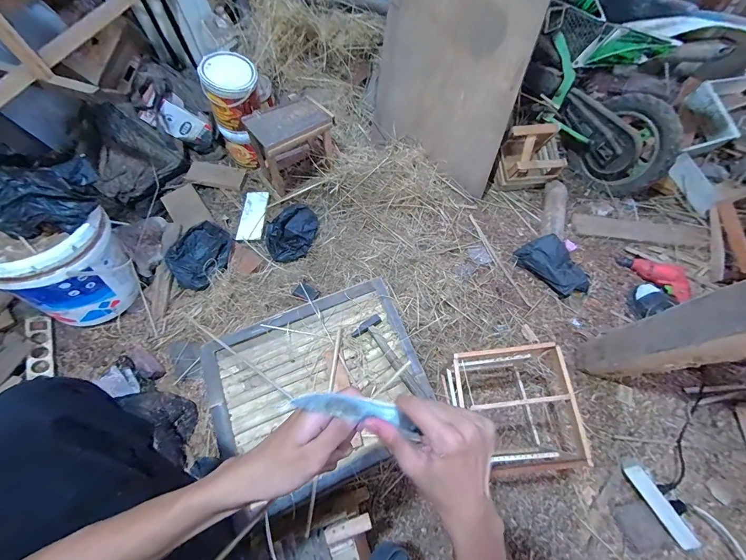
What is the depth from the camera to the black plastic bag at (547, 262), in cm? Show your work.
Edges: (524, 244), (587, 293)
True size across the line of sight ≈ 27.4 cm
Size in the image = sqrt((587 - 524)^2 + (293 - 244)^2) = 80 px
Focal length ≈ 320 px
Depth = focal length * true size / size in the image = 320 * 27.4 / 80 = 109.6 cm
